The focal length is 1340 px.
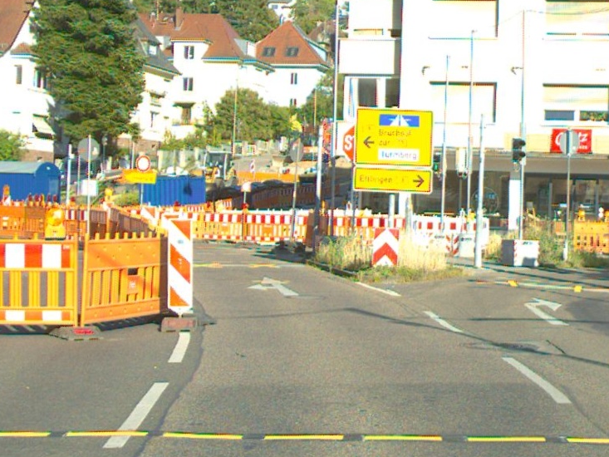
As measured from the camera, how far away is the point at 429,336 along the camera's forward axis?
51.6 ft

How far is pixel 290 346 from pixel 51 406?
4655 mm

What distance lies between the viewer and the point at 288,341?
15.1 meters

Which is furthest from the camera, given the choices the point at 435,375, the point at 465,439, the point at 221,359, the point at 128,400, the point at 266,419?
the point at 221,359

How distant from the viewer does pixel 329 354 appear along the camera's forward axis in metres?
13.7

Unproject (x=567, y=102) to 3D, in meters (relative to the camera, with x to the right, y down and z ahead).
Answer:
(9.59, -4.39, 48.23)

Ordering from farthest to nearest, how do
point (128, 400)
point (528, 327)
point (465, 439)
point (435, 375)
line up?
point (528, 327), point (435, 375), point (128, 400), point (465, 439)

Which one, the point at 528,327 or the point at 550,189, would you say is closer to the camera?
the point at 528,327

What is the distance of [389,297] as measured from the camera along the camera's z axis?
21.5 m

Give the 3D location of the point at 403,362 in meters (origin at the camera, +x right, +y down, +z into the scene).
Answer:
(0.96, 1.25, 13.05)

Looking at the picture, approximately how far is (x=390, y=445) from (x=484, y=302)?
12.6m

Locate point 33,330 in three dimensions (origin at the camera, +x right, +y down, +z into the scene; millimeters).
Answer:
(-3098, 1113, 15911)

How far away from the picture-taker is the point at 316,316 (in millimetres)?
18468

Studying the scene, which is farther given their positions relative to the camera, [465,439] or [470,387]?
[470,387]

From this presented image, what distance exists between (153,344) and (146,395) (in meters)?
4.11

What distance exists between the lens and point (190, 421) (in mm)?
9630

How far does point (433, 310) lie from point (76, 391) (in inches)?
372

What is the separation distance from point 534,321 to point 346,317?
2.58m

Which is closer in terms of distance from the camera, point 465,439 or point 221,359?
point 465,439

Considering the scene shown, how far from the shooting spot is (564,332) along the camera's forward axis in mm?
16183

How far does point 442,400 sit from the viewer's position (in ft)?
34.7

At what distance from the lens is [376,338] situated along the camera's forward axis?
1557cm

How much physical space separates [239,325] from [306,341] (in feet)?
7.44
